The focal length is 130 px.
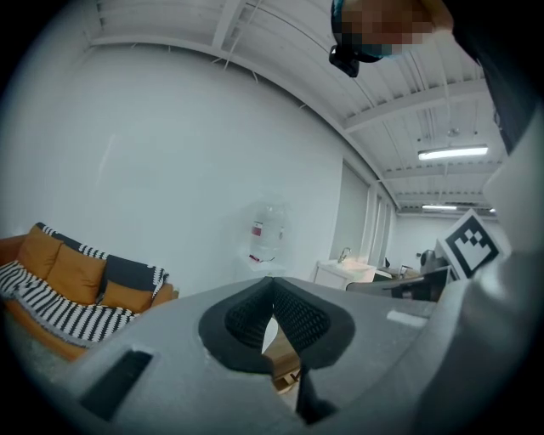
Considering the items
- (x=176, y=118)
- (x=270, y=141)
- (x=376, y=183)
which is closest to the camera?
(x=176, y=118)

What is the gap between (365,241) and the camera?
2.617 meters

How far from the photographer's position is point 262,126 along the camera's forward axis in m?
1.149

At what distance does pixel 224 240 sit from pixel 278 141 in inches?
43.91

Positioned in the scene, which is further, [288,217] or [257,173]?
[288,217]

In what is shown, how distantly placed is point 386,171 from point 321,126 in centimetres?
235.7

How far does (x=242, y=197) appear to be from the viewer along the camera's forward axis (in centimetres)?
108.1

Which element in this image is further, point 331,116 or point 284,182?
point 331,116

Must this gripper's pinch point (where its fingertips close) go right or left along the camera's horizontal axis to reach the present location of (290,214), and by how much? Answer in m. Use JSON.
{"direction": "right", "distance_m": 0.181}

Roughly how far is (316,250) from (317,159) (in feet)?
3.844

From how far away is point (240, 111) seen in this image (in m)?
1.036

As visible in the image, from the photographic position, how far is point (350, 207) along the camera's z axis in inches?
88.81

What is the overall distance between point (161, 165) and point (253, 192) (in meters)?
0.792

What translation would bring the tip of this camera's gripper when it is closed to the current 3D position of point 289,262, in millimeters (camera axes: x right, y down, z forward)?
(180, 460, 1228)

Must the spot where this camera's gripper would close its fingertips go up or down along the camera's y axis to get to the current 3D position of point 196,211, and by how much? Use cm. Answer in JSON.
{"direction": "up", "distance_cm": 7.7}

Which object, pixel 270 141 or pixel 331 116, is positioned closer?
pixel 270 141

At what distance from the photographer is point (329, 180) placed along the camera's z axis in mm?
1659

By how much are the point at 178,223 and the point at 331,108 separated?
236.5cm

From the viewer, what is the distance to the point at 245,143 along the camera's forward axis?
3.525 feet

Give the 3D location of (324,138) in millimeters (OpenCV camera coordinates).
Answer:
(755, -1118, 1621)

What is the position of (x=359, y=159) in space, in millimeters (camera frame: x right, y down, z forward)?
(1800, -1146, 2210)

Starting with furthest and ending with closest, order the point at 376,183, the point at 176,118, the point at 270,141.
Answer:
the point at 376,183 > the point at 270,141 > the point at 176,118

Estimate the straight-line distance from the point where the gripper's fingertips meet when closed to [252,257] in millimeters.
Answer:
925

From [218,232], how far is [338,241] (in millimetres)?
1934

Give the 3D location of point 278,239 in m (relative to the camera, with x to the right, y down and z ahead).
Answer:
(0.047, 0.184, 0.964)

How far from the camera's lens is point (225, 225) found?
101.8 cm

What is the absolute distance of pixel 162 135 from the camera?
0.736 meters
